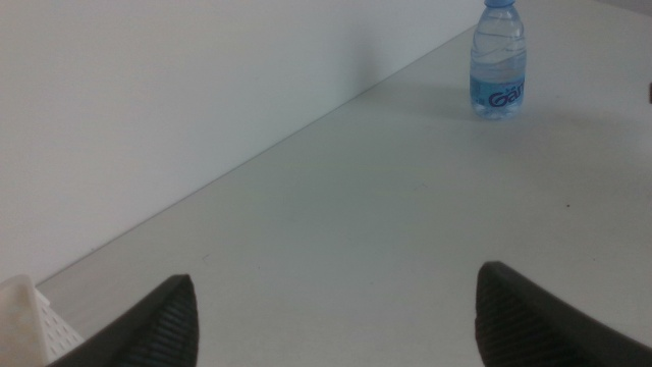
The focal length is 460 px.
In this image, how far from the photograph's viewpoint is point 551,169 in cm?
53.5

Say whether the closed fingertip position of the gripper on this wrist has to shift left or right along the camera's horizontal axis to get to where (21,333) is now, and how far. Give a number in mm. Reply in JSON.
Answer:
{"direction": "left", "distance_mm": 285}

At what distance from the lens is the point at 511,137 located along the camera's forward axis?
0.587m

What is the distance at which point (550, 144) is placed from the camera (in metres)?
0.563

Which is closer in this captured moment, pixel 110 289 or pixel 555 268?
pixel 555 268

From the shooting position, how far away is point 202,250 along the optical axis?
22.78 inches

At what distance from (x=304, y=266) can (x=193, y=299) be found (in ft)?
1.347

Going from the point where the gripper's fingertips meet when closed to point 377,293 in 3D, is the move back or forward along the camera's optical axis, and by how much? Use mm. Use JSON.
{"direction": "forward", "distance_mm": 357}

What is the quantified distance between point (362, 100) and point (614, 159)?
0.350 meters

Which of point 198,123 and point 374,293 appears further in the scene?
point 198,123

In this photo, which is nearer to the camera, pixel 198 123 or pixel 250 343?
pixel 250 343

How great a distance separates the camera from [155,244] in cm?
60.7

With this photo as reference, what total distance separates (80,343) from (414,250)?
0.361 m

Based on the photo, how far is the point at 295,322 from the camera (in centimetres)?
47.5

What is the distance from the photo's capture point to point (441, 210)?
0.531 m

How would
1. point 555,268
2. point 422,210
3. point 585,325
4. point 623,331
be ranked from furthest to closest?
point 422,210 > point 555,268 > point 623,331 > point 585,325

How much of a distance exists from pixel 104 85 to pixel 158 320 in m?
0.491

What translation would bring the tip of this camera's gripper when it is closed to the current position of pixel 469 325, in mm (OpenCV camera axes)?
(124, 101, 310)

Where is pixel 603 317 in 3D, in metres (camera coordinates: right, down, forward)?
(0.239, 0.115, 0.405)

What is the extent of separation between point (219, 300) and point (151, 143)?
8.51 inches

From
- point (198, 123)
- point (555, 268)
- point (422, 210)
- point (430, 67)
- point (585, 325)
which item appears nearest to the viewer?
point (585, 325)

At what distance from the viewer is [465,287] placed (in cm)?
45.6

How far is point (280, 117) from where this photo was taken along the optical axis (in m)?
0.667

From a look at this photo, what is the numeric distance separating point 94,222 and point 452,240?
17.64 inches

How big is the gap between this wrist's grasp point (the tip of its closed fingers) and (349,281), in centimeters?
38.1

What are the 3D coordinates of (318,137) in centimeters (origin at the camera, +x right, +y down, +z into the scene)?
(-1.9, -7.2, 68.0)

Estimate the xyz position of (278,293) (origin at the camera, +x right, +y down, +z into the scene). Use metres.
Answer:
(-0.057, 0.118, 0.505)
